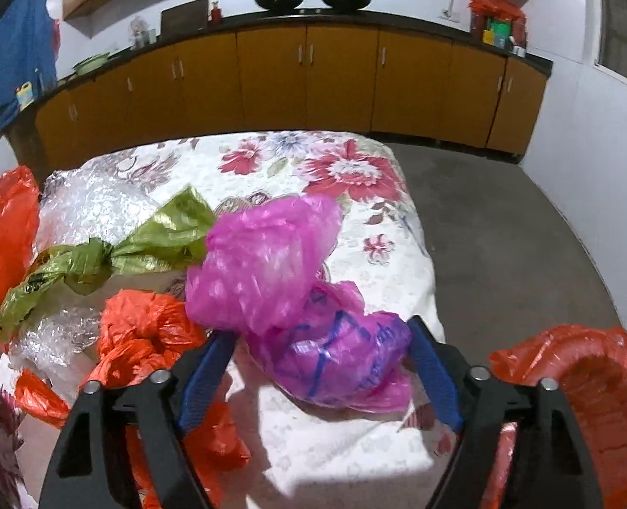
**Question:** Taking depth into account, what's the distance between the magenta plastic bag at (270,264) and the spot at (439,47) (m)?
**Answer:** roughly 1.577 m

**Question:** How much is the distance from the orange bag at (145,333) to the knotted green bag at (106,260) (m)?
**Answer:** roughly 0.051 m

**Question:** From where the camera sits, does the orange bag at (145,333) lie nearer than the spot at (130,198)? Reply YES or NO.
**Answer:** YES

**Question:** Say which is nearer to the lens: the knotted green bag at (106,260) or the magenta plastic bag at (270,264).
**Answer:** the magenta plastic bag

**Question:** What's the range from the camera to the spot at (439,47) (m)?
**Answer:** roughly 0.972 m

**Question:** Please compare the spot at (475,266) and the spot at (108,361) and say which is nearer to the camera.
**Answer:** the spot at (108,361)

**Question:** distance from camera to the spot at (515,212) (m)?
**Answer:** roughly 1.052 m

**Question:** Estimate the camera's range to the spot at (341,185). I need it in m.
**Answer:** roughly 0.245 m

